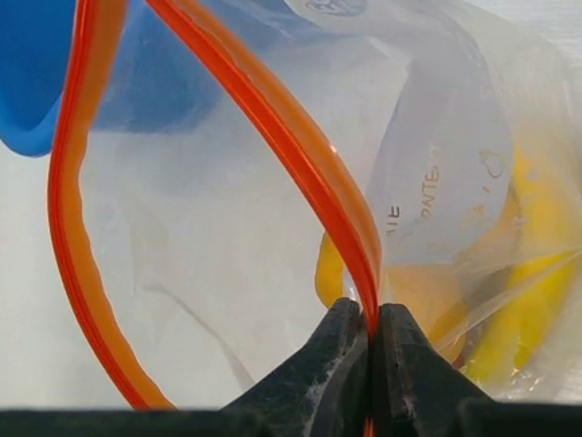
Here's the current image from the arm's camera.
Seen from the camera, point (3, 414) lies at a depth of 4cm.
The camera sees point (38, 187) at a depth of 59cm.
The front-to-back separation from point (321, 389) back to point (316, 350) is 2cm.
